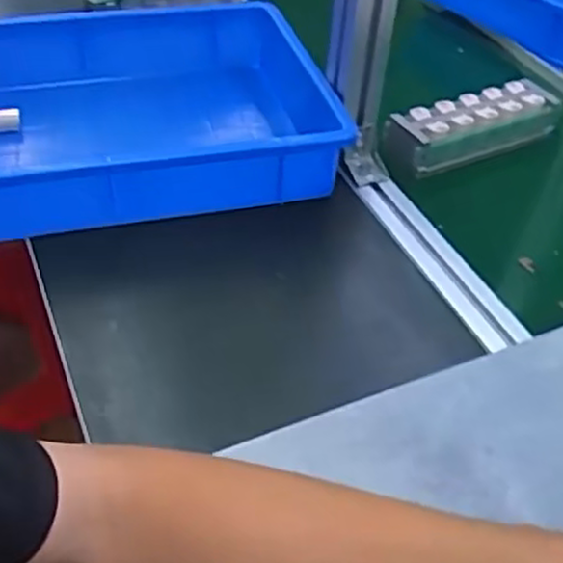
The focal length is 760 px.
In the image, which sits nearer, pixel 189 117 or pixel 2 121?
pixel 2 121

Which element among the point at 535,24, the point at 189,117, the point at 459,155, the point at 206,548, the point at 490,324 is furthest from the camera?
the point at 535,24

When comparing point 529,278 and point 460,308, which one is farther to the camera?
point 529,278

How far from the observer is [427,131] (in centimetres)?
75.4

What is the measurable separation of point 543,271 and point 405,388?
0.607 m

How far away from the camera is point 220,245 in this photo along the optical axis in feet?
2.247

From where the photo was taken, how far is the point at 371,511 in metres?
0.401

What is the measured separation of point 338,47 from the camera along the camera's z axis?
2.306 feet

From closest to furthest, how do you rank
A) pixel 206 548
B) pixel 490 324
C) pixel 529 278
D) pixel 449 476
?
1. pixel 206 548
2. pixel 449 476
3. pixel 490 324
4. pixel 529 278

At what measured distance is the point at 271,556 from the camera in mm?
387

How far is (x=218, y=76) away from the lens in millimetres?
861

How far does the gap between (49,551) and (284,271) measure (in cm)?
36.1

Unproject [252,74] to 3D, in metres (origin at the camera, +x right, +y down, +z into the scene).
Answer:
(-0.034, -0.236, 0.860)

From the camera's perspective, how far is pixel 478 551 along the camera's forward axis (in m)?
0.392

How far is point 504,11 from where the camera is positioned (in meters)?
0.979

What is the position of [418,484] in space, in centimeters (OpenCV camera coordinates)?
(8.4, 12.4, 47.7)

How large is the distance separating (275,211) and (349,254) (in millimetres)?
82

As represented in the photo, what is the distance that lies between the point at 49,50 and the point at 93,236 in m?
0.275

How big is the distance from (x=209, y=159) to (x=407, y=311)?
0.662ft

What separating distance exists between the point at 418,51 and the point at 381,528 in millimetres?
887

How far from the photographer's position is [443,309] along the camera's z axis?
0.618m

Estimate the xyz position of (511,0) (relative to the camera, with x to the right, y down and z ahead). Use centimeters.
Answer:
(29.4, -35.9, 96.1)
